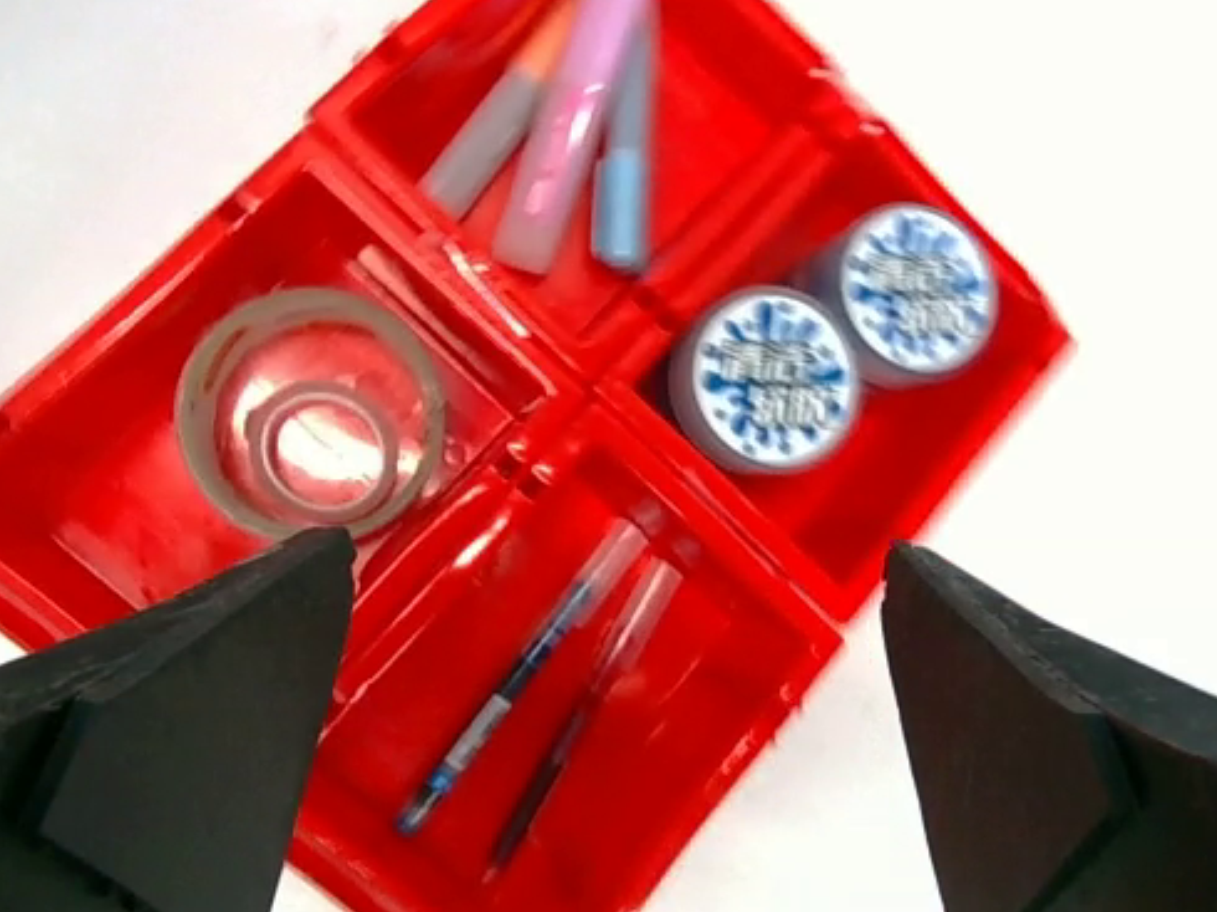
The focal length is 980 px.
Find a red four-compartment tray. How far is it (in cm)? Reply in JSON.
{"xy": [11, 495], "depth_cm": 29.2}
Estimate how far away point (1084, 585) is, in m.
0.445
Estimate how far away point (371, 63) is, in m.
0.300
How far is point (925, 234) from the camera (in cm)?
35.2
